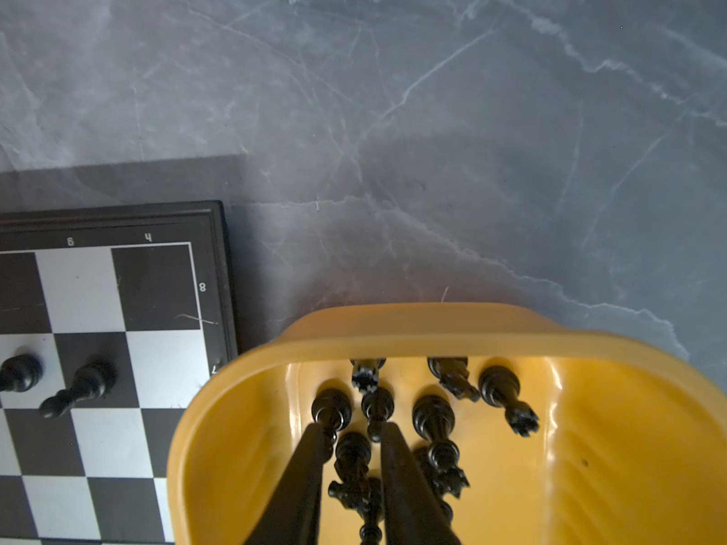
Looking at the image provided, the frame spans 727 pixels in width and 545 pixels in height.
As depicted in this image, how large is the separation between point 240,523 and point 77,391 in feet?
0.28

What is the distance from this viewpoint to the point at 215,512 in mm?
108

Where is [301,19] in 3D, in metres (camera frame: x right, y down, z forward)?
(-0.026, -0.098, 0.123)

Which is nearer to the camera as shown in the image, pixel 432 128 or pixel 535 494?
pixel 432 128

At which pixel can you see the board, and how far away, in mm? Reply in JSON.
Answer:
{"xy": [216, 264], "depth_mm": 124}

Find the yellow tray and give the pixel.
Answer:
(444, 321)

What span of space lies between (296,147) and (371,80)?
41 mm

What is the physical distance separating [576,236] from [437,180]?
0.07 meters

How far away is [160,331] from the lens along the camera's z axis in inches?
5.18

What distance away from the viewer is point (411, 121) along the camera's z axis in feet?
0.42

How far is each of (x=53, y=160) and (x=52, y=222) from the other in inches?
1.52

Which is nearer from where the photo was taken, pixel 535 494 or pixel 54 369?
pixel 54 369

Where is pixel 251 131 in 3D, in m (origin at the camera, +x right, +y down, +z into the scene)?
(-0.050, -0.059, 0.133)

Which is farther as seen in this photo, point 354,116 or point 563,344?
point 354,116

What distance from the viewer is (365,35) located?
0.405 ft

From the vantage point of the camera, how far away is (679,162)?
129 mm

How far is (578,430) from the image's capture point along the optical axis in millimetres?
141

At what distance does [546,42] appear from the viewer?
0.12 meters

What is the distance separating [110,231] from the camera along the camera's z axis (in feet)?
0.41
